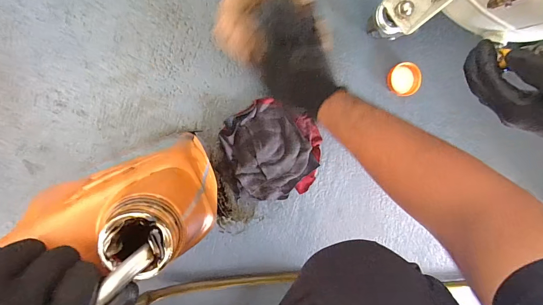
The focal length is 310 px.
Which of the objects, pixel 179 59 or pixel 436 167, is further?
pixel 179 59

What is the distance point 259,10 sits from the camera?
17.99 inches

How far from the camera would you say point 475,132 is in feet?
1.86

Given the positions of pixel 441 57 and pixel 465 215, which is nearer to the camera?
pixel 465 215

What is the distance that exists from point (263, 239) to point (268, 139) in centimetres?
17.1

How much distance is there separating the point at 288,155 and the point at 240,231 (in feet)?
0.48

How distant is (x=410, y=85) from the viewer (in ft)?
1.71

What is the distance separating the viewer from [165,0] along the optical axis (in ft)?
1.49

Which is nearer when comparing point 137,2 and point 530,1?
point 530,1

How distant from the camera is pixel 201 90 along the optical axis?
47.4 cm

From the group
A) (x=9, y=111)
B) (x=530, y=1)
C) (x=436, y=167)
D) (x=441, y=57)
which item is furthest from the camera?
(x=441, y=57)

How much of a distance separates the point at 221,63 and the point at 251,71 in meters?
0.05

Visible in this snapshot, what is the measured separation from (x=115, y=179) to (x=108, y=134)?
0.24 metres

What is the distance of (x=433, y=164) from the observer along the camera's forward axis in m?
0.30

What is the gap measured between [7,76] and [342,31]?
494 millimetres

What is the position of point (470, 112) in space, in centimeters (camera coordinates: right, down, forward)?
(35.6, -7.1, 55.6)

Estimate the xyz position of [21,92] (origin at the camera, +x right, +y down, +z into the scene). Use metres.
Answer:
(-0.350, -0.085, 0.435)

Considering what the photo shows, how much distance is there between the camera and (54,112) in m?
0.44

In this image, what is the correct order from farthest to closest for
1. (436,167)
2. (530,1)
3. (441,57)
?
(441,57), (530,1), (436,167)

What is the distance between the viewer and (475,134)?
0.57m

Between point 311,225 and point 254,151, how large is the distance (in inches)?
6.49

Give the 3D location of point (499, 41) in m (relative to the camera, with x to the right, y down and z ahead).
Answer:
(0.297, -0.145, 0.405)

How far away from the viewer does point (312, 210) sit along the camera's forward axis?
528 millimetres
